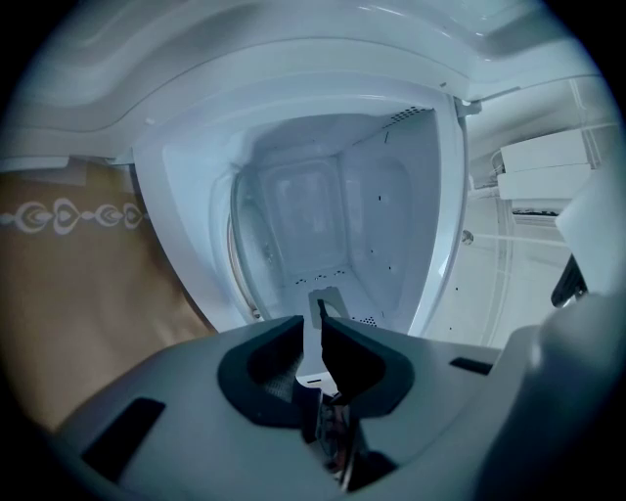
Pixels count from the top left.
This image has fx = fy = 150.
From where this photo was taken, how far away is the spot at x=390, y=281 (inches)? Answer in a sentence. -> The spot at x=390, y=281 lies at roughly 8.5 in from the camera.
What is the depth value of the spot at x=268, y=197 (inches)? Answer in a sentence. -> In this image, the depth of the spot at x=268, y=197 is roughly 12.4 in.
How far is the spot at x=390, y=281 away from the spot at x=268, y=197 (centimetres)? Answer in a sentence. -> A straight line from the spot at x=390, y=281 to the spot at x=268, y=197 would be 29.7 cm long.
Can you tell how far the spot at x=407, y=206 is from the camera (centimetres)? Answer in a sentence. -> Along the camera's viewing axis, the spot at x=407, y=206 is 12.9 cm out.
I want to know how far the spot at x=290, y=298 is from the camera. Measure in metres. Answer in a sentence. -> From where the picture was taken, the spot at x=290, y=298 is about 0.321 m away.
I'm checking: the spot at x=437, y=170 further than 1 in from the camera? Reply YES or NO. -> YES.
